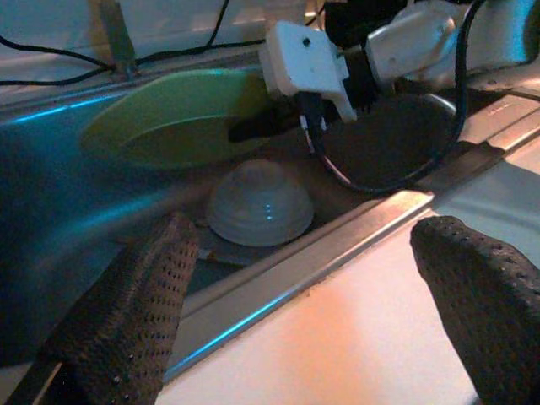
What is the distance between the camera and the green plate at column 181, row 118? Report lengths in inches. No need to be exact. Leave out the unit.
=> 10
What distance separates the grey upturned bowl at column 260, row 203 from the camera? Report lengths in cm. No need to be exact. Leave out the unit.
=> 46
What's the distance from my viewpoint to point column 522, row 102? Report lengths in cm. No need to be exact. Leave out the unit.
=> 33
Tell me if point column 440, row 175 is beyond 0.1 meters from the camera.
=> Yes.
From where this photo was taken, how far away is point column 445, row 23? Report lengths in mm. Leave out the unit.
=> 217
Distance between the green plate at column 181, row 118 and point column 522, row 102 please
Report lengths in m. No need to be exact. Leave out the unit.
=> 0.33
